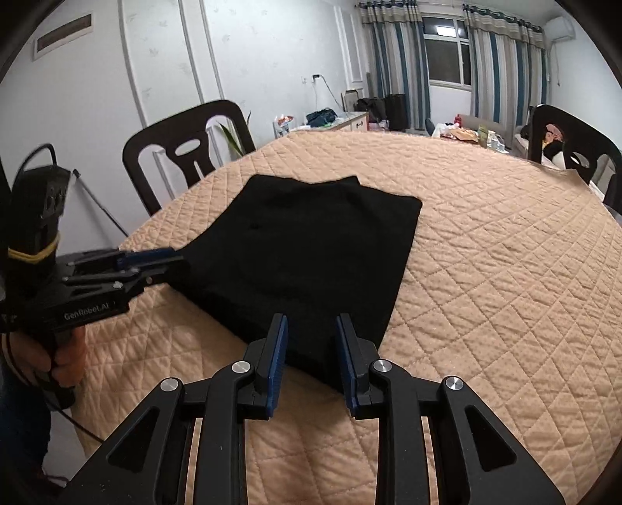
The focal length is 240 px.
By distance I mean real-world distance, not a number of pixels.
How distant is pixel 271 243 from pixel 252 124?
188.2 centimetres

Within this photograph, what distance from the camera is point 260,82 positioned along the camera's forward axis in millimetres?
1575

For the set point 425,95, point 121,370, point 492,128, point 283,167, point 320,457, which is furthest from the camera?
point 425,95

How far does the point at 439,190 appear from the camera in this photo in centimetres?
28.1

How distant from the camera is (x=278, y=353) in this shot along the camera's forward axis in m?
0.090

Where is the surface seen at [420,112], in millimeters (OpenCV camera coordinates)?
(1875, -2487, 3130)

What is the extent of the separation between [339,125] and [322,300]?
7.902 feet

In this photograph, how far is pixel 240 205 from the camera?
249 millimetres

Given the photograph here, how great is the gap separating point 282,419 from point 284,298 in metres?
0.080

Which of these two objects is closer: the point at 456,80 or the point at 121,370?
the point at 121,370

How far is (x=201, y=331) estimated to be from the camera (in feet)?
0.578

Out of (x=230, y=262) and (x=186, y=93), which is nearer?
(x=230, y=262)

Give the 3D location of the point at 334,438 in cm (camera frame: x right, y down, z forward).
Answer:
(1.5, 10.1, 10.8)

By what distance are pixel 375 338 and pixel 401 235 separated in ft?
0.292

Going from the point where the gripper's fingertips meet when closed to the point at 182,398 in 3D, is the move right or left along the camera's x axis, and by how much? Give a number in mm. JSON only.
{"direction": "left", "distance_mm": 44}

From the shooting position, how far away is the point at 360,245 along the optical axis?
17.8 centimetres

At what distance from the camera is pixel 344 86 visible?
268.0 cm

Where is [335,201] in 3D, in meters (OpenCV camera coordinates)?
(0.025, -0.057, 0.225)

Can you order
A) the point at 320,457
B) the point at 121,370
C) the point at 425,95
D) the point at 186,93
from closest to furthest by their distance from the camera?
the point at 320,457
the point at 121,370
the point at 186,93
the point at 425,95

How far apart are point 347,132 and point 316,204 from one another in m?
0.459

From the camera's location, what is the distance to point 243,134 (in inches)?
25.82

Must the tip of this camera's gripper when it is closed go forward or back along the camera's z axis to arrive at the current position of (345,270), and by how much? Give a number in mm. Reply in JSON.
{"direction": "forward", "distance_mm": 36}

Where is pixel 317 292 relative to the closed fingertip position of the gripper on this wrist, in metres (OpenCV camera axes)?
(0.005, -0.016, 0.027)

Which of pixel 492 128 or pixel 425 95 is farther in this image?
pixel 425 95

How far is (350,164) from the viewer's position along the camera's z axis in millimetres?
378

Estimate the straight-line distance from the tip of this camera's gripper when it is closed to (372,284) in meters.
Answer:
0.053

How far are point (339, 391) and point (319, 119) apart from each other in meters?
2.360
